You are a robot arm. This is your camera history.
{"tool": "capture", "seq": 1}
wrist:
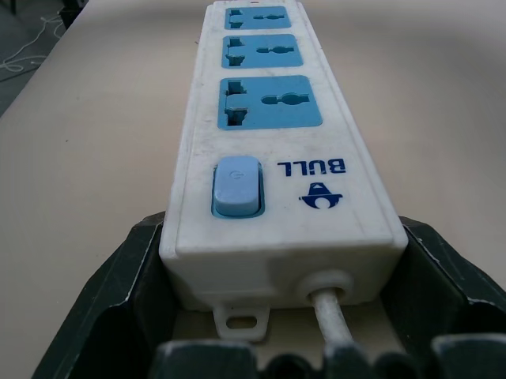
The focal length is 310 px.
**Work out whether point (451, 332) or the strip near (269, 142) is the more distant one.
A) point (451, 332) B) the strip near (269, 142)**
B) the strip near (269, 142)

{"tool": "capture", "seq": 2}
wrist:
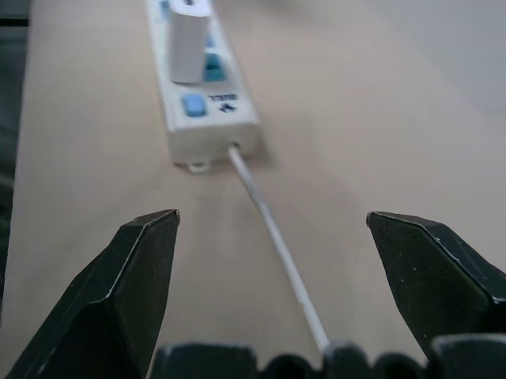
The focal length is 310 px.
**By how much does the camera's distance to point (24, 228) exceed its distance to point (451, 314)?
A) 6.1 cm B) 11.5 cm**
B) 11.5 cm

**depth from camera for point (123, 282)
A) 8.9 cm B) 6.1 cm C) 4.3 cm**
B) 6.1 cm

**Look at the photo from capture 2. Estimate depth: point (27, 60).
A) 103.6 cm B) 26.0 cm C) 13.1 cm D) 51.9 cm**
B) 26.0 cm

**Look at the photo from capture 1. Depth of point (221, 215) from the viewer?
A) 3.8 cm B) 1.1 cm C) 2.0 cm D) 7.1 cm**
D) 7.1 cm

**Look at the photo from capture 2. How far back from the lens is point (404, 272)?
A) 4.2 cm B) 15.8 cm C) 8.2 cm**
C) 8.2 cm

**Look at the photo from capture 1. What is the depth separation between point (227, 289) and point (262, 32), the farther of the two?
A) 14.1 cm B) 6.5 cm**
B) 6.5 cm

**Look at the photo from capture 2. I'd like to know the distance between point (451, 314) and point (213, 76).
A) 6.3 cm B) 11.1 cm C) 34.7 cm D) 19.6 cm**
D) 19.6 cm

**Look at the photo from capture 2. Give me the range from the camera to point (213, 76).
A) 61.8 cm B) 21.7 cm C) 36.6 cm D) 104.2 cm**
B) 21.7 cm

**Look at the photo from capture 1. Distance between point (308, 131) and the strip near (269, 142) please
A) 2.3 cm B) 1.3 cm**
B) 1.3 cm

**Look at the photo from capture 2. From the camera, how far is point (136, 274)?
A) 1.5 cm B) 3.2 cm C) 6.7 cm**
C) 6.7 cm

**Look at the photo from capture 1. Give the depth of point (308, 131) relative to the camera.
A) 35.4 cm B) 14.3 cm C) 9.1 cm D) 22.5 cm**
C) 9.1 cm

